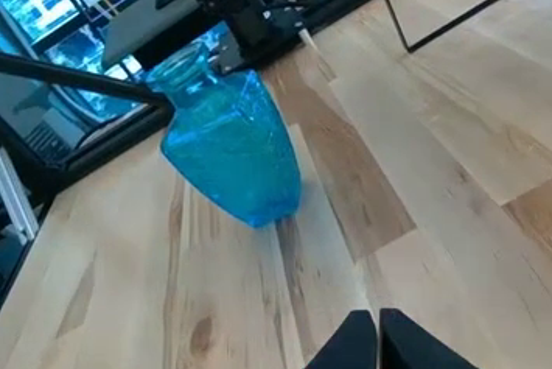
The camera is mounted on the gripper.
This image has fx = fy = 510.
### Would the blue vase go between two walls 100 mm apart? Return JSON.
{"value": true}

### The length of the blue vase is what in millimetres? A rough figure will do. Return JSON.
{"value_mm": 127}

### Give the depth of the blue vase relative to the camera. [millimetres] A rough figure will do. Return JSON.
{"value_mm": 329}

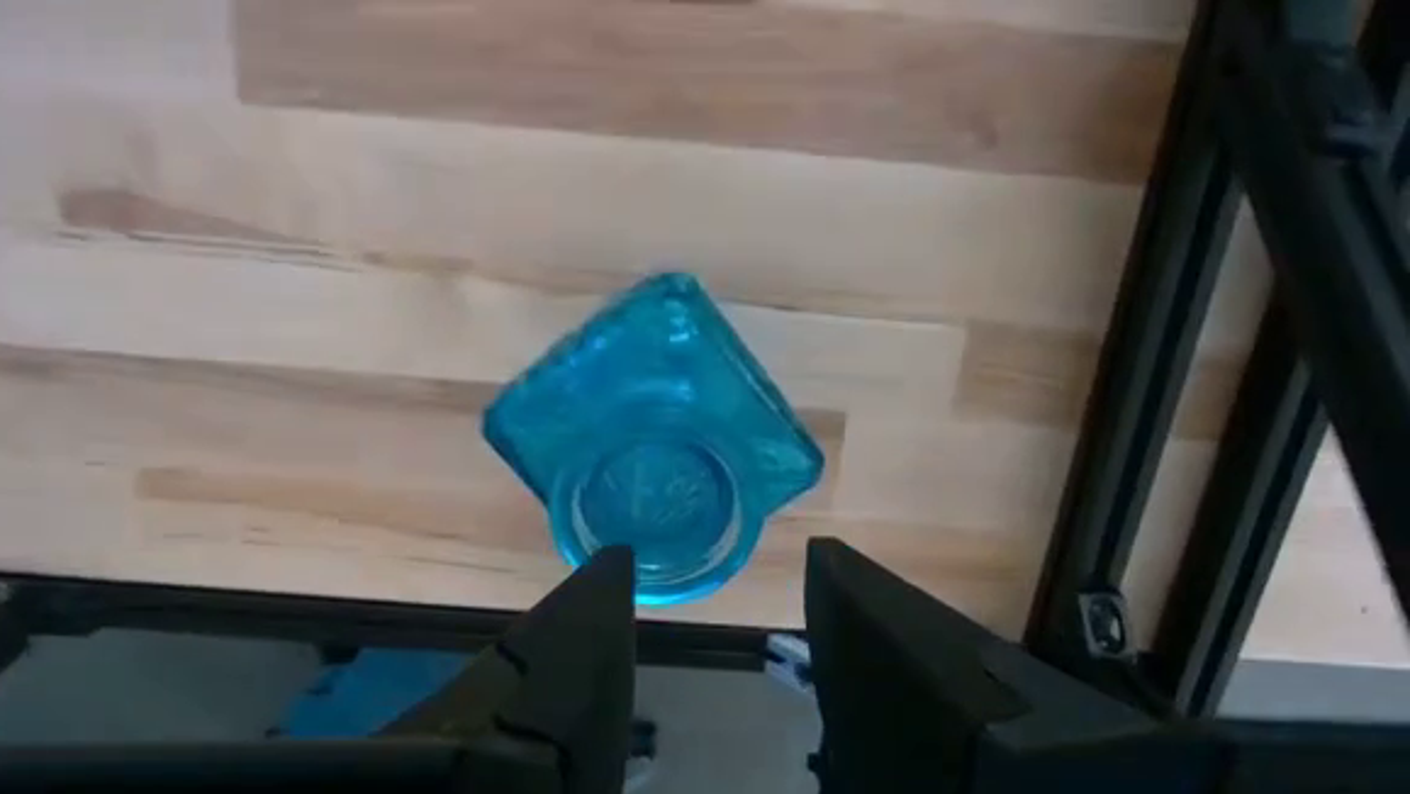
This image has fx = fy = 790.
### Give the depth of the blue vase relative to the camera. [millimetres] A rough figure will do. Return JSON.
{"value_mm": 181}

